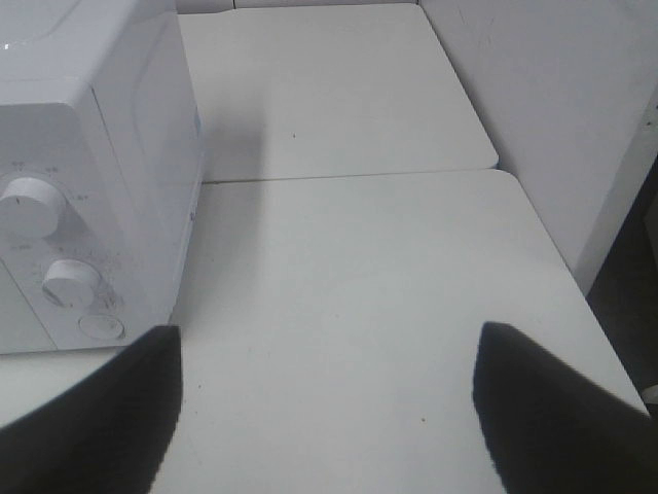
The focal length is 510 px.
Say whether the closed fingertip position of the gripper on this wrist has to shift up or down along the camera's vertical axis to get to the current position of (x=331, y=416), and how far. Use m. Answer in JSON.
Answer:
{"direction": "down", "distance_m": 0.122}

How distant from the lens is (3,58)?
334 millimetres

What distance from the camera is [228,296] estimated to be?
1.684 feet

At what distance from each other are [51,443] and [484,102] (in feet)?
2.471

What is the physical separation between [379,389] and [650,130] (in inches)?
11.88

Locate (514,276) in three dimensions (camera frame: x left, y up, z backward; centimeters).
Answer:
(-19.0, -5.0, -52.7)

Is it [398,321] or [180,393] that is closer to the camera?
[180,393]

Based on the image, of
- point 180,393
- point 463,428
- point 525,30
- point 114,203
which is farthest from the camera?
point 525,30

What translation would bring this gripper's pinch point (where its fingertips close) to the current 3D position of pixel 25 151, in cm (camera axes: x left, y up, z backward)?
(18.6, 7.7, -19.6)

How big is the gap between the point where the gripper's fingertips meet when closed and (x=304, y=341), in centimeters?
36.1

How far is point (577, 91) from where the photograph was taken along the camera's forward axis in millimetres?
495

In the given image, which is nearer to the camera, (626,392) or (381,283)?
(626,392)

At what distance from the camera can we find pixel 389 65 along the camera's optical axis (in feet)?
2.862

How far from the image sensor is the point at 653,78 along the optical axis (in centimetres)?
38.5

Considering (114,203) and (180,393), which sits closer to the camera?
(180,393)

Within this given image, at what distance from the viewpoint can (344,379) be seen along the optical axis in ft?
1.456

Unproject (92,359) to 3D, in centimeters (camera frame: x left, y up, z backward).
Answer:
(21.2, -11.9, -46.4)

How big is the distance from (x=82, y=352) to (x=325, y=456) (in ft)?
0.790

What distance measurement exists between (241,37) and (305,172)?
1.433 ft

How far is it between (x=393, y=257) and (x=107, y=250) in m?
0.288

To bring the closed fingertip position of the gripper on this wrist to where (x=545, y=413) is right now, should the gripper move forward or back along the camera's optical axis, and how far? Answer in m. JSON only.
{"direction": "back", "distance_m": 0.031}

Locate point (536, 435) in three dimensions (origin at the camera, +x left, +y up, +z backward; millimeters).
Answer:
(-37, -37, -93)

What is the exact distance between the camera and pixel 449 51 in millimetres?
900

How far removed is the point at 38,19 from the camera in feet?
1.258

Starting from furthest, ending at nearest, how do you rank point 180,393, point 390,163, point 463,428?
point 390,163 > point 463,428 > point 180,393

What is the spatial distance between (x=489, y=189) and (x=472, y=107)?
19.3 cm

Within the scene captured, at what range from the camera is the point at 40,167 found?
0.325 m
